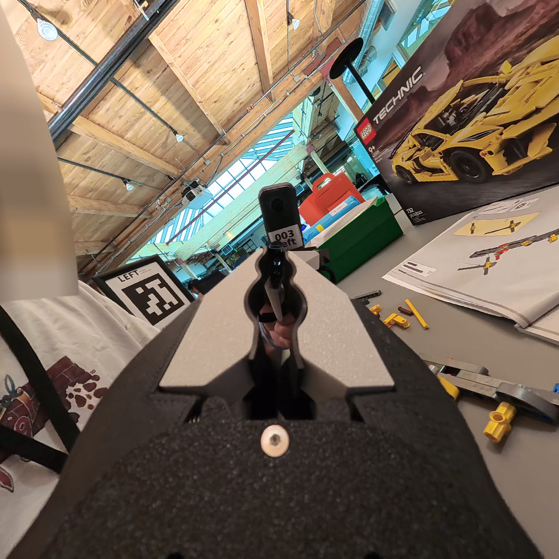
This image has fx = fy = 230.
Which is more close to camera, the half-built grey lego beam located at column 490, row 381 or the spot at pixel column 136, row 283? The half-built grey lego beam located at column 490, row 381
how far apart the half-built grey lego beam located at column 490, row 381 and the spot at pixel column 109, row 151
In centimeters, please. 463 centimeters
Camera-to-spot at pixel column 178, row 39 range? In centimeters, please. 275 centimeters
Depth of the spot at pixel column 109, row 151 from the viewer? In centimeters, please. 344 centimeters
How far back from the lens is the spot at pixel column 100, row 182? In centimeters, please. 378 centimeters
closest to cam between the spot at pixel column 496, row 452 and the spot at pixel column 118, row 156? The spot at pixel column 496, row 452
